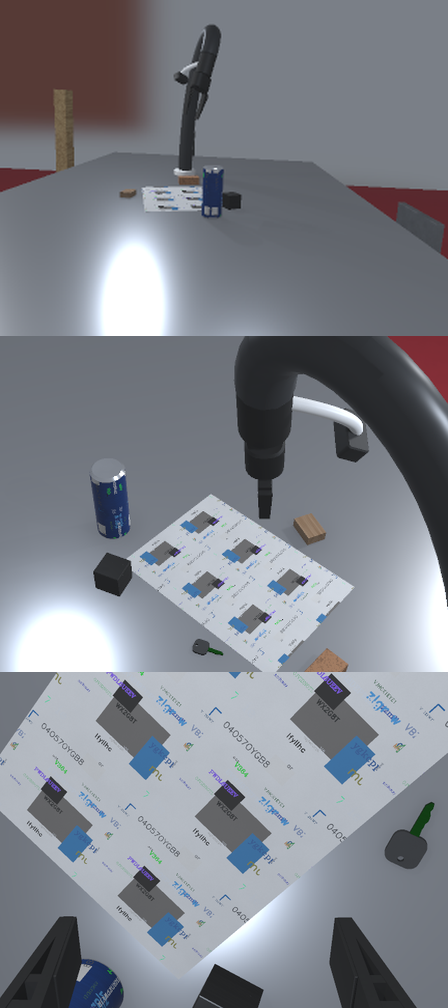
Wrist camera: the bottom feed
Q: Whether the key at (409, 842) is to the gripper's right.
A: Yep
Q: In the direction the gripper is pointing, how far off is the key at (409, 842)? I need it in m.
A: 0.213 meters
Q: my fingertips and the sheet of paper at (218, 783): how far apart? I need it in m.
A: 0.260 meters
